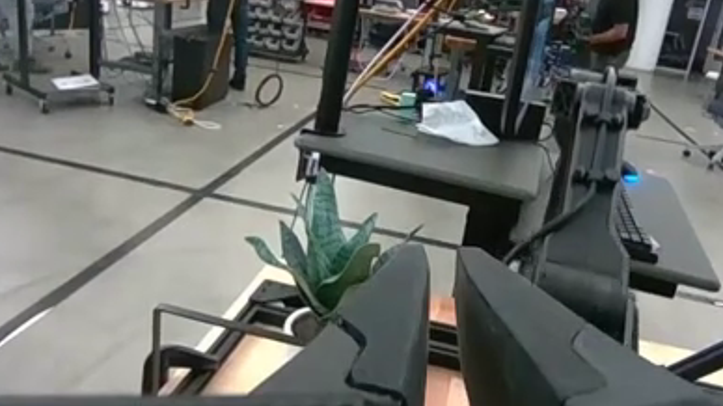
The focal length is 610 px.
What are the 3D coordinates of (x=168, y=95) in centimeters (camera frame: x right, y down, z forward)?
(-137.7, -77.1, 434.3)

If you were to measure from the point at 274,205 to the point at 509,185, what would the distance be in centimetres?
226.4

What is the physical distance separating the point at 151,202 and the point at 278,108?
191.3cm

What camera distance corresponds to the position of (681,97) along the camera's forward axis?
17.292 feet

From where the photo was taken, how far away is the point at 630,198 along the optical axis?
4.179 ft

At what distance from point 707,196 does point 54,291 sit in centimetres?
381.7

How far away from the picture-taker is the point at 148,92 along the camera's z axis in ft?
14.541

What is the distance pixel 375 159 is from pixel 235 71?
152.93 inches

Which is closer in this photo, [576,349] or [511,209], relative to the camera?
[576,349]

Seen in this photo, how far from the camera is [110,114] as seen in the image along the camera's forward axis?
413.8 centimetres

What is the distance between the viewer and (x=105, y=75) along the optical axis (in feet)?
14.786

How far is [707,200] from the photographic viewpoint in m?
3.842

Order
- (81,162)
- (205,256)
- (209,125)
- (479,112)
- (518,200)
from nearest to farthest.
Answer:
1. (518,200)
2. (479,112)
3. (205,256)
4. (81,162)
5. (209,125)

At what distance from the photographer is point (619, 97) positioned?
0.541 m

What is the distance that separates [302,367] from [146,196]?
3.229 metres

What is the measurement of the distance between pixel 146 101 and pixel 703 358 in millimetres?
4280

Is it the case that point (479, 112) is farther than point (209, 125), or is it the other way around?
point (209, 125)

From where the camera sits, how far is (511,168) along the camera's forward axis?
1.115 metres

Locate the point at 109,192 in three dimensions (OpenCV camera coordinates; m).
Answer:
(-1.271, -0.055, 3.098)

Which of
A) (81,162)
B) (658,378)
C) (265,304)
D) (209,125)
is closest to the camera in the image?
(658,378)

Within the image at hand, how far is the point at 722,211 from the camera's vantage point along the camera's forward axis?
3.699 meters

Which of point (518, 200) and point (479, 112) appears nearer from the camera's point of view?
point (518, 200)

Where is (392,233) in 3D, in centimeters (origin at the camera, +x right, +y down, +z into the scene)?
(14.3, 13.8, 278.8)
